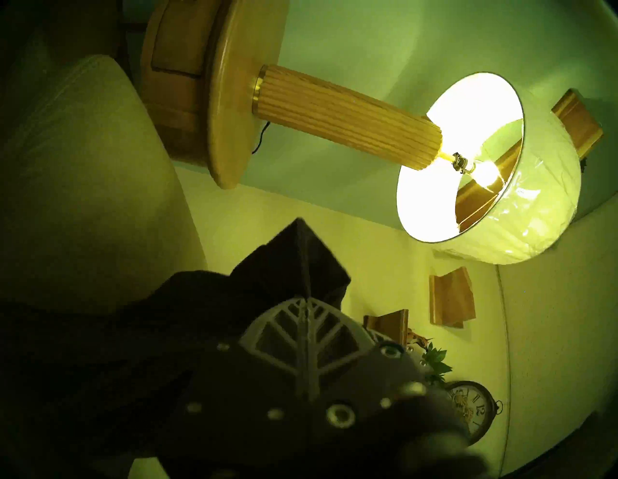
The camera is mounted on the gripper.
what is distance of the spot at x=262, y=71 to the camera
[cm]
Approximately 44.5 cm.
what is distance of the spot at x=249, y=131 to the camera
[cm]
Approximately 52.2 cm.
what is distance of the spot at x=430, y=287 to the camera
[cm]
Approximately 141.7 cm.
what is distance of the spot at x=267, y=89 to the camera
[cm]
Approximately 44.9 cm.
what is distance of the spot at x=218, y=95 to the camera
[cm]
Approximately 27.5 cm.
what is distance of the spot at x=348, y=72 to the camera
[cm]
Approximately 73.2 cm.
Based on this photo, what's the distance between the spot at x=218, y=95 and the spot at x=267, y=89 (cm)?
Approximately 21.3 cm.
